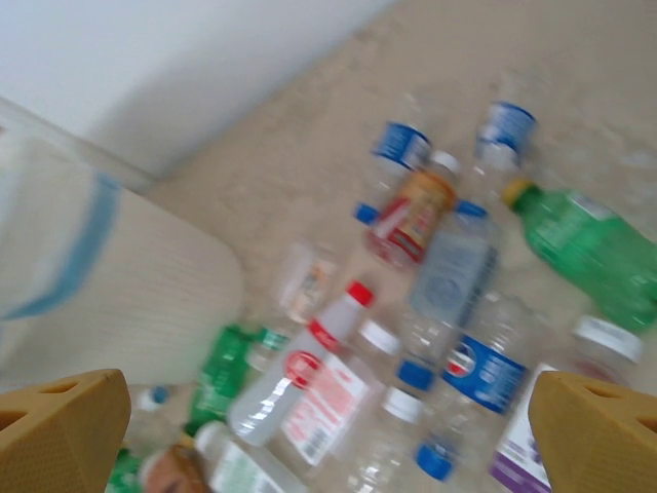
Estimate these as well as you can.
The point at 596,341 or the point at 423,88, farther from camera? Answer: point at 423,88
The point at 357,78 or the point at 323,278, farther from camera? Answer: point at 357,78
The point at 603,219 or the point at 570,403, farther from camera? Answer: point at 603,219
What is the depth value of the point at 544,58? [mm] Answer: 434
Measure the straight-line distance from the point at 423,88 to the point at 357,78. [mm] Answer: 119
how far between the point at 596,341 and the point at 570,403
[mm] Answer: 261
